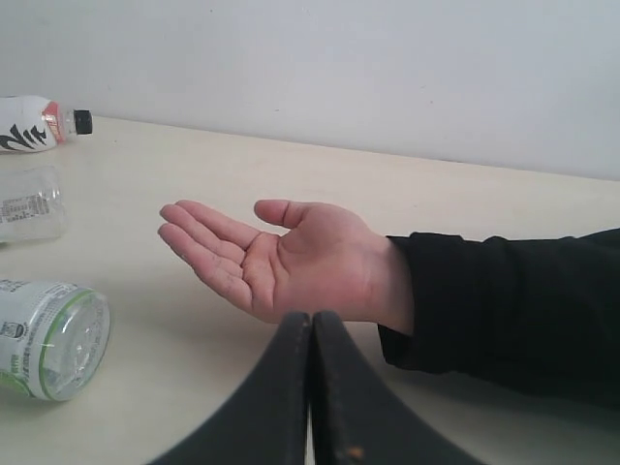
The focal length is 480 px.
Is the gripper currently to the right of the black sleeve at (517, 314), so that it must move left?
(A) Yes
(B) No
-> B
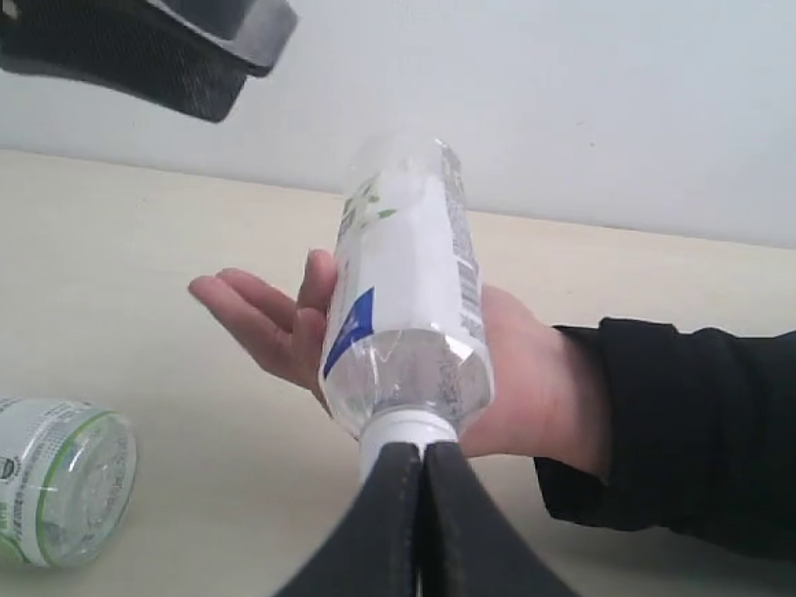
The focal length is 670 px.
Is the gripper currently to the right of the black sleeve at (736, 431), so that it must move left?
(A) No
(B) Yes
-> A
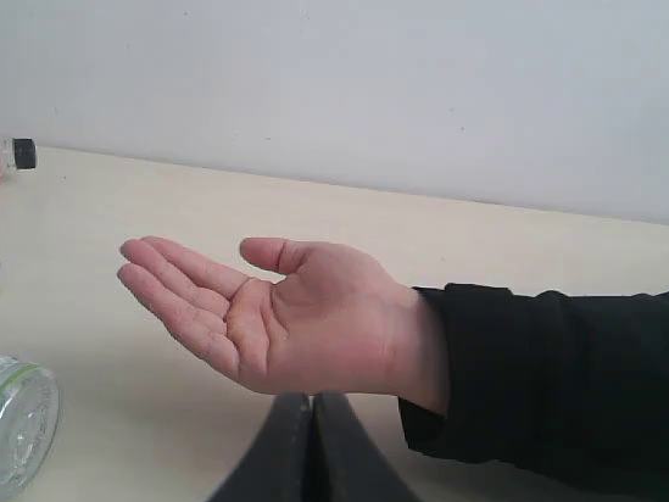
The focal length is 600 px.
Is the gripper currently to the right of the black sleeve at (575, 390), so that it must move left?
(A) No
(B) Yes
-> A
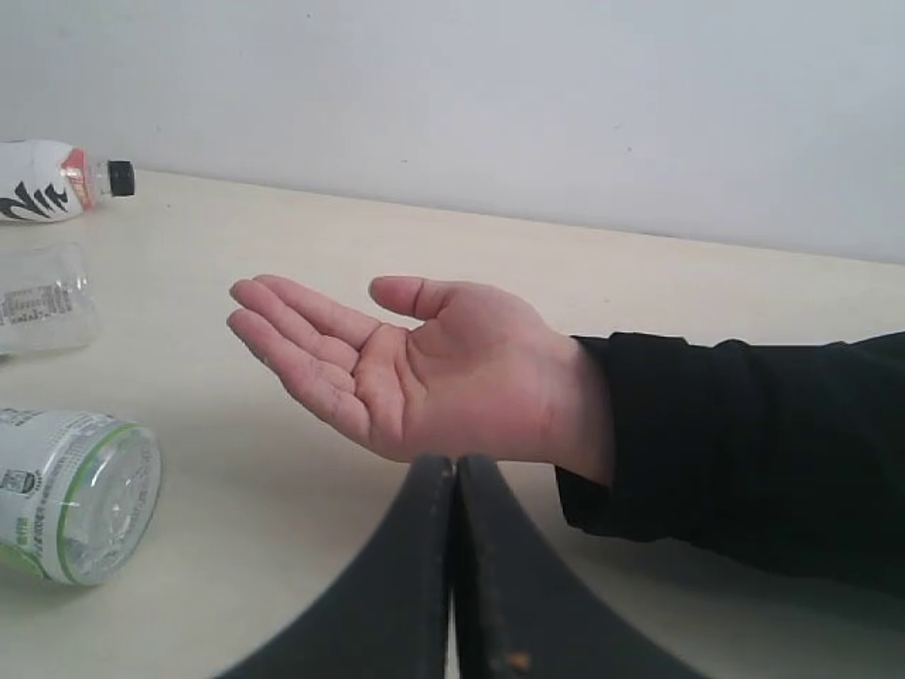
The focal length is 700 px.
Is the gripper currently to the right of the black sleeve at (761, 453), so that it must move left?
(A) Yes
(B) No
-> B
